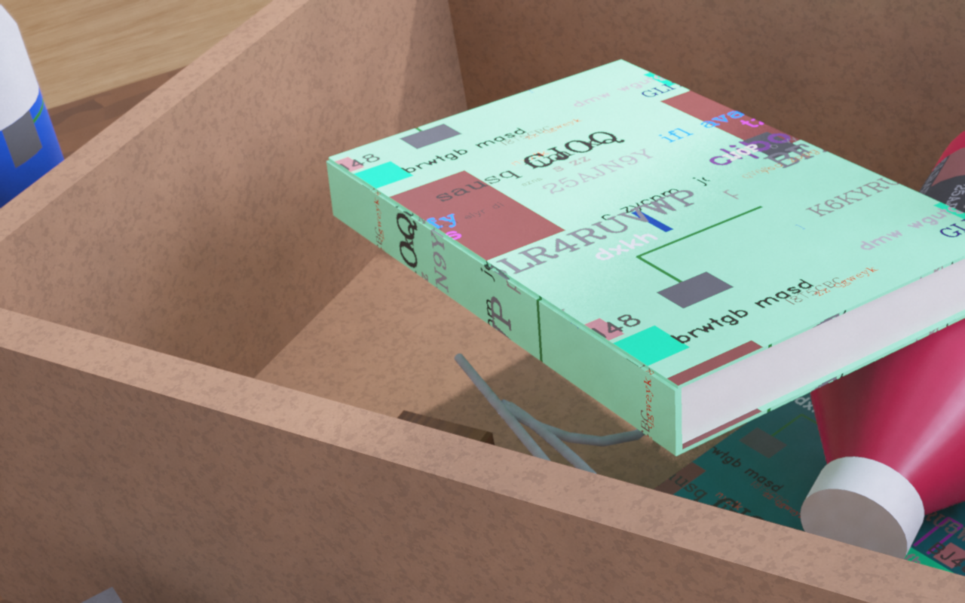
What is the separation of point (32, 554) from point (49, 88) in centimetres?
248.5

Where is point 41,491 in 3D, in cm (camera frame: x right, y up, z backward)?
(-13.1, -5.6, -49.4)

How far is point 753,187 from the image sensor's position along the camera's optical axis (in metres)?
0.49

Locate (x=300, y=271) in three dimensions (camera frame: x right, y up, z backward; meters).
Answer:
(-0.069, 0.011, -0.635)

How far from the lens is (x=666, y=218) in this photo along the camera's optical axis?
478 millimetres

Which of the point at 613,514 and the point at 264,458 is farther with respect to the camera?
the point at 264,458

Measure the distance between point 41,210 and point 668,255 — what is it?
0.20 meters

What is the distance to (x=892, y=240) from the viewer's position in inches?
18.03

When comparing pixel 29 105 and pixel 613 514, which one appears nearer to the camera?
pixel 613 514

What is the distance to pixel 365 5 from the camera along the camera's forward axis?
2.092ft

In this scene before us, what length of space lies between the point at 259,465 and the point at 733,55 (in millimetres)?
288

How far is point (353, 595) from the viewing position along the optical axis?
43.6cm

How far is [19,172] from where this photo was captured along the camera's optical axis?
583mm

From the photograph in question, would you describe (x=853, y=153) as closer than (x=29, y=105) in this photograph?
No

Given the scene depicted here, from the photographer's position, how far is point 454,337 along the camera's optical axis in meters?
0.62

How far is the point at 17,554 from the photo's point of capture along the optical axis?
527 mm

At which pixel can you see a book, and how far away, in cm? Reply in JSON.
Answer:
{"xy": [660, 246], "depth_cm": 46.4}
